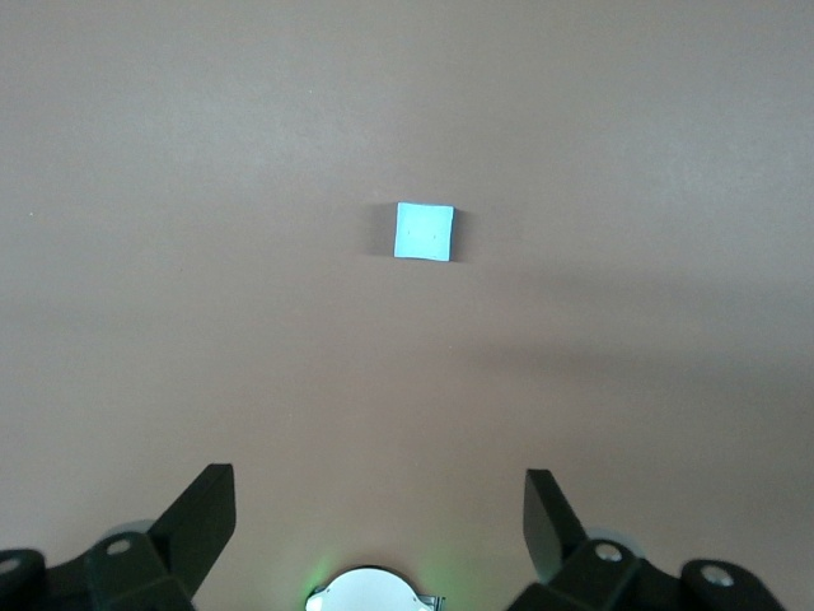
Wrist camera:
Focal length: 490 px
lateral gap from the jaws to the blue block at (422, 223): right 2 cm
the blue block at (422, 223) ahead of fingertips along the tool axis: 39 cm
